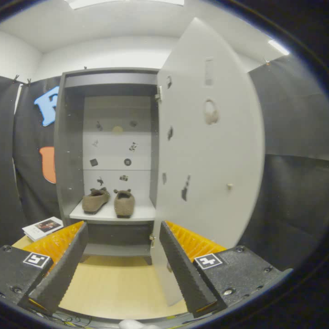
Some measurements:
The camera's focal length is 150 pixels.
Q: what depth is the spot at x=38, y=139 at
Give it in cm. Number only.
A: 79.3
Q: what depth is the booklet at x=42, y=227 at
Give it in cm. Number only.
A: 53.7
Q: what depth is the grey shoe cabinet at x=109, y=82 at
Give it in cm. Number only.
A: 43.5
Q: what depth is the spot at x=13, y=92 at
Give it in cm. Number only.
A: 57.7
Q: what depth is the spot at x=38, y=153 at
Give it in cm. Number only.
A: 79.5
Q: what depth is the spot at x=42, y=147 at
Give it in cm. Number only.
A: 80.1
